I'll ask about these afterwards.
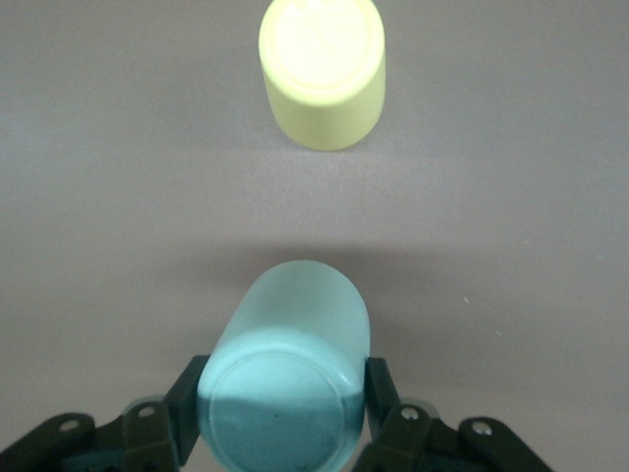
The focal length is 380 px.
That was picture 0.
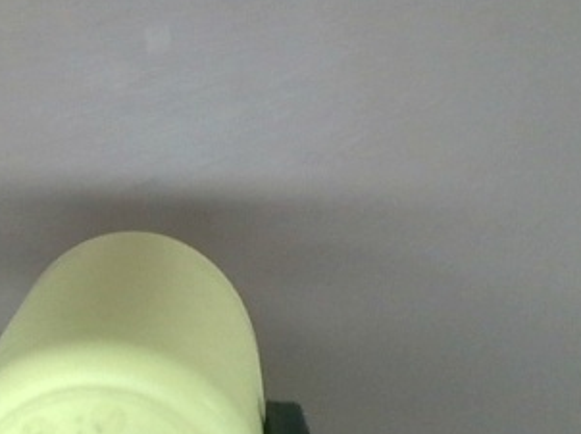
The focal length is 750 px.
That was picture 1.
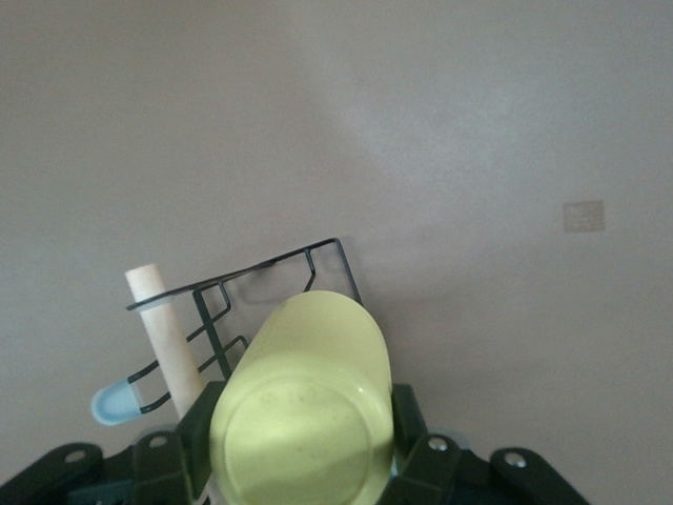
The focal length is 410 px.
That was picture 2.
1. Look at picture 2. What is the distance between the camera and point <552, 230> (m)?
Relative to the camera, point <552, 230> sits at a depth of 0.313 metres.
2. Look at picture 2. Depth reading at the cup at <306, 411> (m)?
The range from the camera to the cup at <306, 411> is 0.121 metres.
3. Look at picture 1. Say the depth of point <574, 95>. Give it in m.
Point <574, 95> has a depth from the camera of 0.272 metres.
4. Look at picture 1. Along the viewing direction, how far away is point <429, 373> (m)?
The range from the camera to point <429, 373> is 0.271 metres.
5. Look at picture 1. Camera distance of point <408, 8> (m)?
The picture puts point <408, 8> at a depth of 0.261 metres.
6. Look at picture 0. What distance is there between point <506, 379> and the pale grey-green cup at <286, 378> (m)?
The vector from point <506, 379> to the pale grey-green cup at <286, 378> has a length of 0.199 metres.
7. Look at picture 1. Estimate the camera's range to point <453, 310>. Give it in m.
The distance between the lens and point <453, 310> is 0.271 metres.
